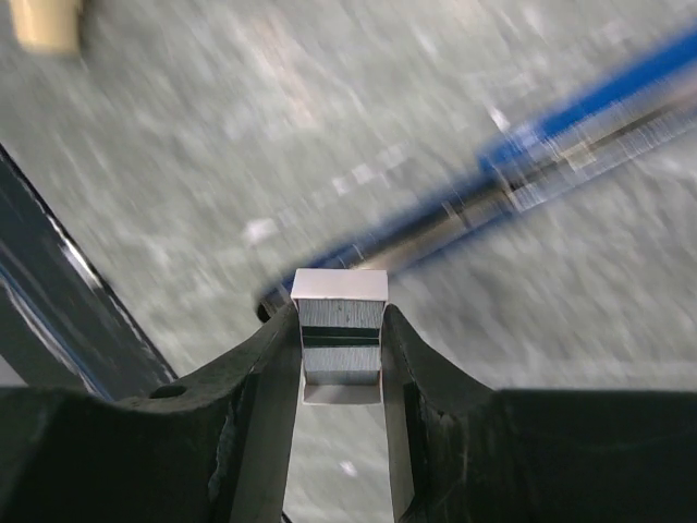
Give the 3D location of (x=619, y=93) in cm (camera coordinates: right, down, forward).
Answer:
(11.1, -7.0, 18.0)

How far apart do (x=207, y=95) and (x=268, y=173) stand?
0.050 meters

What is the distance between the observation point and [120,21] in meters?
0.215

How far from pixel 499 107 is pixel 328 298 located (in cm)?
13.0

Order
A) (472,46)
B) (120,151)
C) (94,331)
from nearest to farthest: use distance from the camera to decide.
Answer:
(472,46)
(120,151)
(94,331)

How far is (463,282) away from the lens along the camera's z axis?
233 mm

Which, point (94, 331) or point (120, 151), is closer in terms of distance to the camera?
point (120, 151)

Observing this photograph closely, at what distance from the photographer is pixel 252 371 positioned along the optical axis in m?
0.086

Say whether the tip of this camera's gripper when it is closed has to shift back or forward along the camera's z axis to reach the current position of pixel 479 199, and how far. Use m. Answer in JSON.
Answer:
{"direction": "forward", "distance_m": 0.040}

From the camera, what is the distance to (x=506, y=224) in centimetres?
21.7

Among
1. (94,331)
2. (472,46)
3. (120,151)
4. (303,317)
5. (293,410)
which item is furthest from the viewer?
(94,331)

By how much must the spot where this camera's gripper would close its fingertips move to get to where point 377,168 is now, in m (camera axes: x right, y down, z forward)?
(0.016, -0.065, 0.069)

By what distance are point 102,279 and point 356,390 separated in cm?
20.8

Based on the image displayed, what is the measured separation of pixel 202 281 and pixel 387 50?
0.556 feet

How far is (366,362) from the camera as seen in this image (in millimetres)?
148

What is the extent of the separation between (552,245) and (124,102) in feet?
0.785

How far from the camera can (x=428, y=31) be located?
0.629 ft

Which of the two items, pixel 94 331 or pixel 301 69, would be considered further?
pixel 94 331

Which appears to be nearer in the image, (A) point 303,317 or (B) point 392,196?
(A) point 303,317

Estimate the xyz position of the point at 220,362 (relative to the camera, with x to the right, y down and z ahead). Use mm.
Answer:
(-29, 22, 92)

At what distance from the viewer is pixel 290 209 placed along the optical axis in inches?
9.29

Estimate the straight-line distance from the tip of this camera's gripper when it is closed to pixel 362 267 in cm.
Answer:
7.6

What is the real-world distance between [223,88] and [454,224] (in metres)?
0.136

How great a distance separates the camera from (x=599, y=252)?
0.213m

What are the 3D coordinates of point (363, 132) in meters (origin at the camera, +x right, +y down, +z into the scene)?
(0.003, -0.063, 0.213)

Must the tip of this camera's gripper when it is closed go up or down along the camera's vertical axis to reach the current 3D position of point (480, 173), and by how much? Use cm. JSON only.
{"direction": "up", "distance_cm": 6.0}

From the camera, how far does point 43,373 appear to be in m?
0.313
